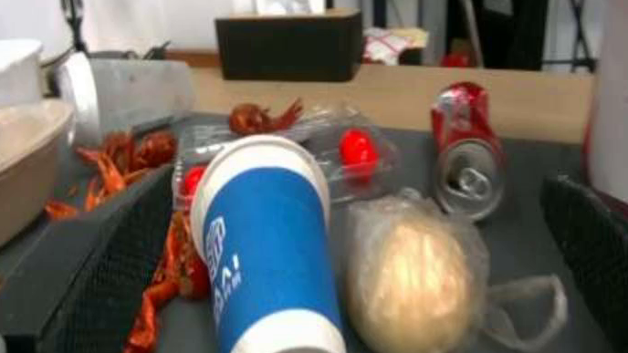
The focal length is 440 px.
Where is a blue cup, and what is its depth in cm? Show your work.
Position in the image: (271, 271)
Opposite edges: (212, 300), (334, 285)
Span in pixels = √((334 − 212)² + (300 − 285)²) = 123 px
Actual span ≈ 6.4 cm
Depth = focal length × actual span ÷ span in pixels = 440 × 6.4 ÷ 123 = 22.9 cm
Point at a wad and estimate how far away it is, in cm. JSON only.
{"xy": [413, 282], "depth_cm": 24.3}
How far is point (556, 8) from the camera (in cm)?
211.6
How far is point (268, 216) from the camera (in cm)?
24.1
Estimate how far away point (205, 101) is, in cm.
66.4
